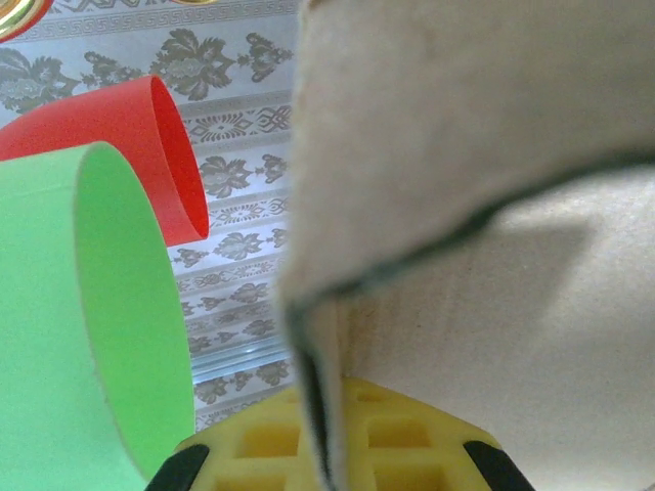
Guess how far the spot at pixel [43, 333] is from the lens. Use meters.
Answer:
0.060 meters
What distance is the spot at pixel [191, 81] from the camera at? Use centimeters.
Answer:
37.1 centimeters
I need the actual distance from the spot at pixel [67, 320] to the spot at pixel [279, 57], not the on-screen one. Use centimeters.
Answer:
37.1 centimeters
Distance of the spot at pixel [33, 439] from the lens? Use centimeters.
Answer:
6.2 centimeters
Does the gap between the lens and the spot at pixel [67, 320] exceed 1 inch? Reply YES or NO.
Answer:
YES
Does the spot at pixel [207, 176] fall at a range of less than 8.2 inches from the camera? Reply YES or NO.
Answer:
NO
